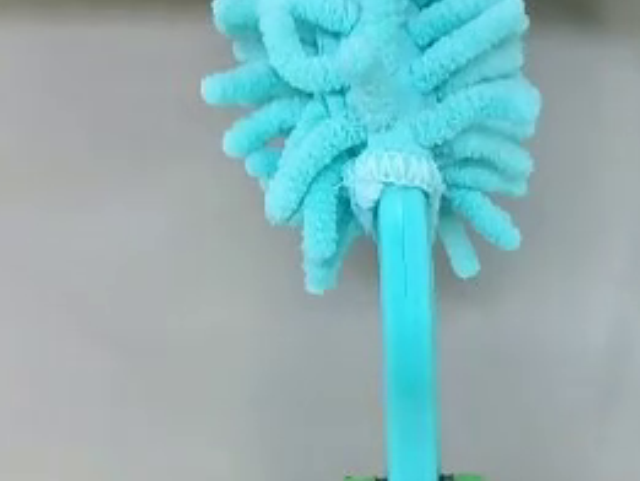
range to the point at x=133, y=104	0.358 metres
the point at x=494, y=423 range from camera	0.302 metres
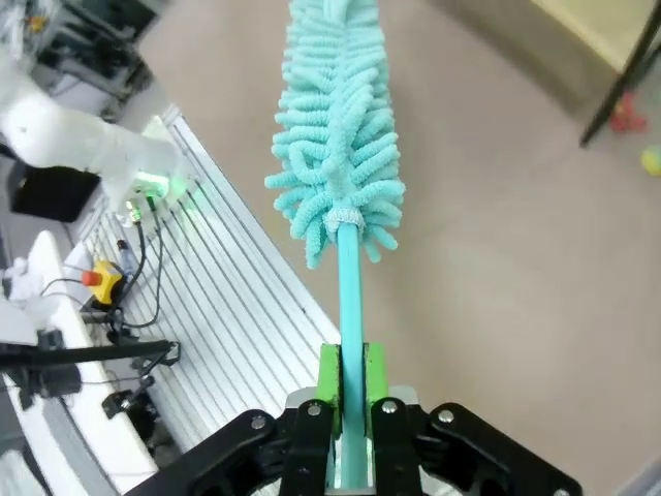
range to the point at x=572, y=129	0.355 metres
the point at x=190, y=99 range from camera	0.642 metres
